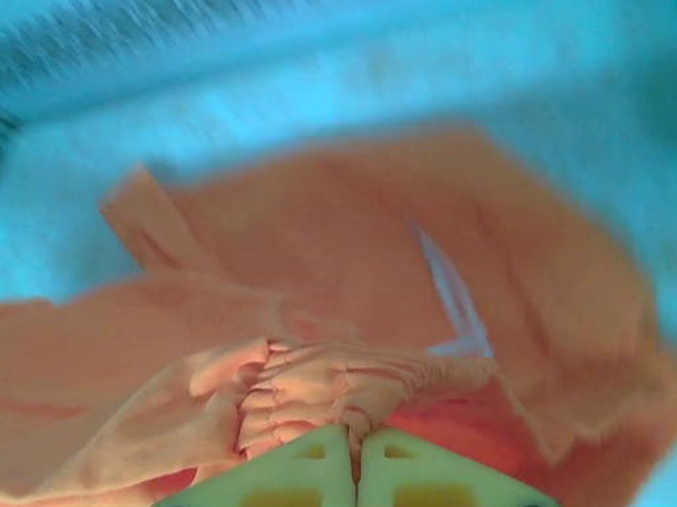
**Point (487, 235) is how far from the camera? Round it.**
35 cm

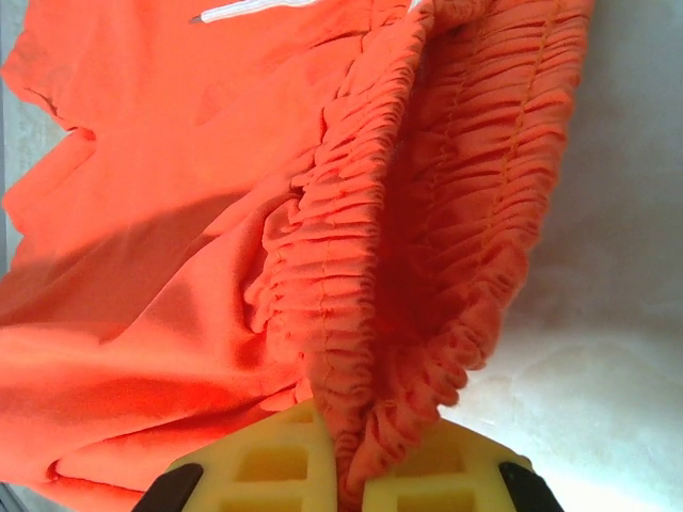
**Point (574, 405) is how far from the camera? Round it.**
12 cm

